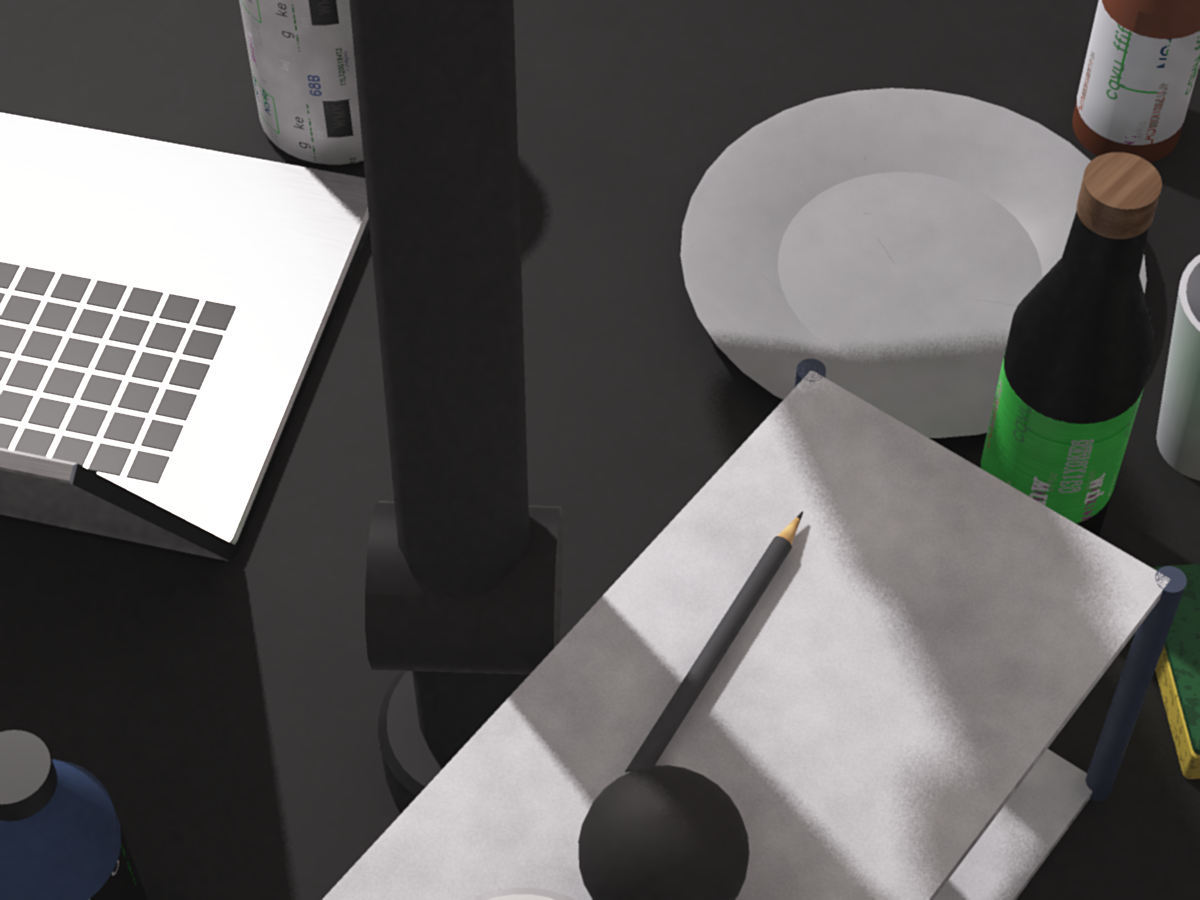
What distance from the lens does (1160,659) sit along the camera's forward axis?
1.018 m

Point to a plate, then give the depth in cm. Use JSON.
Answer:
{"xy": [881, 247], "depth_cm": 117.4}

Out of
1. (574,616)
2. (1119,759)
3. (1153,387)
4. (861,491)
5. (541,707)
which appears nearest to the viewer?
(541,707)

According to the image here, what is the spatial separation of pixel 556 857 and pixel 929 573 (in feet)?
0.593

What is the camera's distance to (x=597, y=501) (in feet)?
3.562

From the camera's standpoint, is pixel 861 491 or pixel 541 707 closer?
pixel 541 707

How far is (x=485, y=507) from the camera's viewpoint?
83.0 cm

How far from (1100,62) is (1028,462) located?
10.92 inches

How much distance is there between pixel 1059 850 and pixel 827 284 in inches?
12.65

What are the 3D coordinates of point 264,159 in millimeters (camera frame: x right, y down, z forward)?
(-177, -153, 1218)

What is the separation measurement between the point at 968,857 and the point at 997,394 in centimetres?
19.8

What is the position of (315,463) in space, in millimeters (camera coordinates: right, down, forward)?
(-135, 6, 1099)

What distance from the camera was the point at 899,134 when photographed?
121.2 cm

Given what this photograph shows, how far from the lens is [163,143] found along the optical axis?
1.208 metres

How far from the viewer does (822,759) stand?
81.8cm

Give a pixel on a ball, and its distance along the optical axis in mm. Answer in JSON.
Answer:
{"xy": [663, 839], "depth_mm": 738}

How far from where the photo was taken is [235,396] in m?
1.108

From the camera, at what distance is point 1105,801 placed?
991mm

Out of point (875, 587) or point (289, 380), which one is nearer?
point (875, 587)
